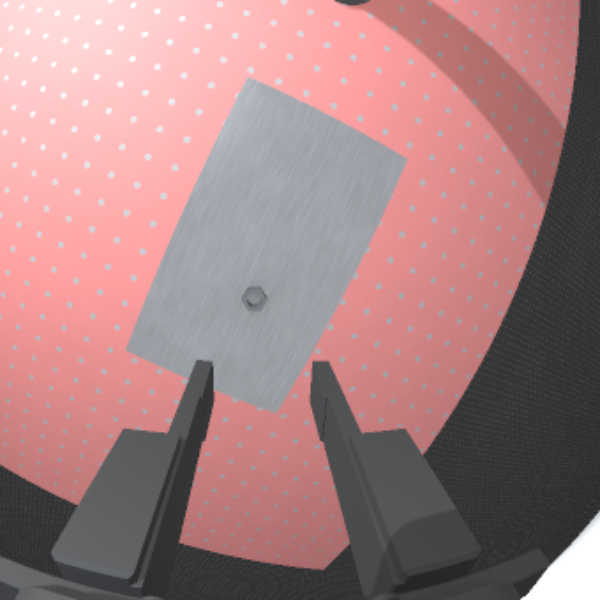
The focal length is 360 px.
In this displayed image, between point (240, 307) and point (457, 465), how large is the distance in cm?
192.4

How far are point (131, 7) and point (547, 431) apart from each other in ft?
8.887

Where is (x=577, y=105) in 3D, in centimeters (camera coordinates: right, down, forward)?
(151.9, -92.6, 134.1)

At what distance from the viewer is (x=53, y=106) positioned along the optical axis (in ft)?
1.057

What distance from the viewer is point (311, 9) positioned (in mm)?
339

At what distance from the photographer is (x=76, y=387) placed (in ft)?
1.407

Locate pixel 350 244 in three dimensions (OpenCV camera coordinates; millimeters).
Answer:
(60, -65, 427)

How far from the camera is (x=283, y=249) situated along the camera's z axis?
417 mm

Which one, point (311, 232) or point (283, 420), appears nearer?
point (311, 232)

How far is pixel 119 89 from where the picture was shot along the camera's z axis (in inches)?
13.09

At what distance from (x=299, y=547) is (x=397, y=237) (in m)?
0.569

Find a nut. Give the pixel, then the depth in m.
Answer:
[255, 306], 0.422 m

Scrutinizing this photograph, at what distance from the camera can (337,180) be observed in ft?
1.324

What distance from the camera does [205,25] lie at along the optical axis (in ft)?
1.071

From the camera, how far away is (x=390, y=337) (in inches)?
18.57

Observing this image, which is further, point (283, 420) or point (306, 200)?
point (283, 420)

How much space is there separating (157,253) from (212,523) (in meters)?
0.459
